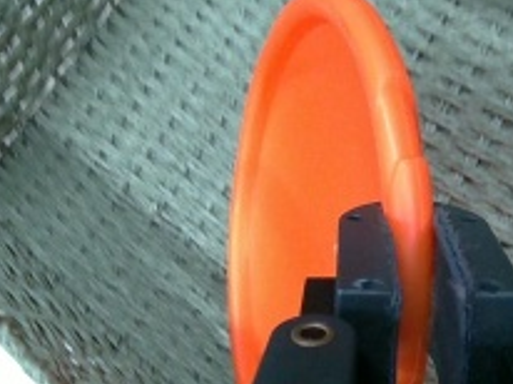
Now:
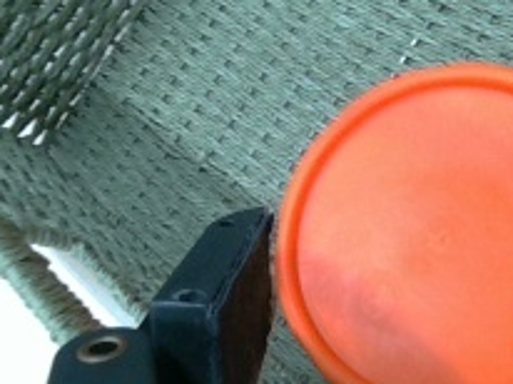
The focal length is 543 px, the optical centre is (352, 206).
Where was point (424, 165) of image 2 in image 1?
hidden
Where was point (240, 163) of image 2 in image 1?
[196, 218]
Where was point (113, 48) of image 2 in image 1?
[55, 82]
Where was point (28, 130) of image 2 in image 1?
out of view
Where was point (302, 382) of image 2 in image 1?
out of view
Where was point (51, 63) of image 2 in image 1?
out of view
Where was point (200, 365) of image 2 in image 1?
on the gripper
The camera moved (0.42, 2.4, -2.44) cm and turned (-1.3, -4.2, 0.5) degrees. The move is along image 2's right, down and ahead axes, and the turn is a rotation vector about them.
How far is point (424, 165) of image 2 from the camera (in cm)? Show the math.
In image 1: hidden, so can't triangulate
Estimated depth ≈ 23.3 cm
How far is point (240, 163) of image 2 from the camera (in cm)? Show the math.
In image 1: (196, 218)
Lens distortion: small
Corrected for the turn = (196, 218) rotated by (1.3, 4.2, -0.5) degrees = (238, 207)
Parallax in y = 207 - 163 = 44 px
Pixels from centre = 207 - 206 = 1 px
Depth = (focal length × move down - pixels from centre × move ahead) / parallax = (543 × 2.4 - 1 × (-2.44)) / 44 = (1303.2 - (-2.44)) / 44 = 1305.64 / 44 = 29.7 cm
